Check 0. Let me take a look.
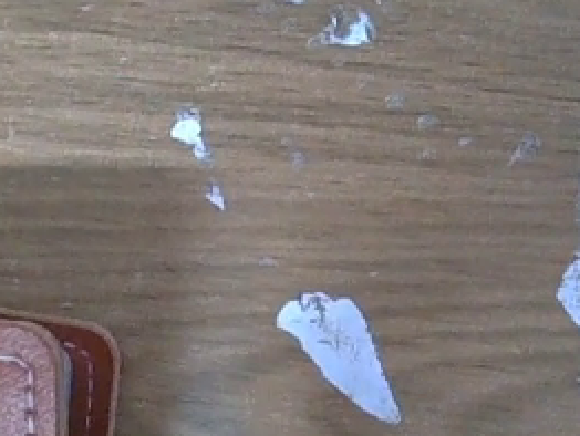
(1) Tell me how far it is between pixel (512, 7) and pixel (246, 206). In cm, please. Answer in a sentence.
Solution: The distance of pixel (512, 7) from pixel (246, 206) is about 4.4 cm.
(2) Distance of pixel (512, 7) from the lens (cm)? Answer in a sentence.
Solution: Pixel (512, 7) has a depth from the camera of 11.8 cm.
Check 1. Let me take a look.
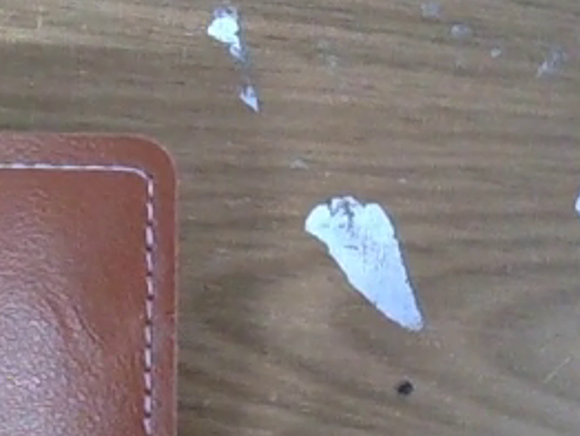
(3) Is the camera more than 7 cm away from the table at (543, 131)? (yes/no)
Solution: Yes
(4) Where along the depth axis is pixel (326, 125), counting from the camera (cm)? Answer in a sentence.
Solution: The depth at pixel (326, 125) is 12.5 cm.
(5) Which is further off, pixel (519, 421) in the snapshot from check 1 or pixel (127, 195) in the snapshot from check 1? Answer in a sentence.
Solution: Between pixel (519, 421) in the snapshot from check 1 and pixel (127, 195) in the snapshot from check 1, the one lying at greater depth is pixel (519, 421) in the snapshot from check 1.
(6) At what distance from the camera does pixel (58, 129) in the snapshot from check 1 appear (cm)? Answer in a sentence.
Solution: The depth at pixel (58, 129) in the snapshot from check 1 is 12.4 cm.
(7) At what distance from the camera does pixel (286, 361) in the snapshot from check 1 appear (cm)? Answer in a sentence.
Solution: Pixel (286, 361) in the snapshot from check 1 sits 12.7 cm from the camera.
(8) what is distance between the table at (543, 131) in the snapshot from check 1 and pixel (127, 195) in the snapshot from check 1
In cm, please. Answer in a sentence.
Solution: Taking depth into account, the table at (543, 131) in the snapshot from check 1 and pixel (127, 195) in the snapshot from check 1 are 6.0 cm apart.
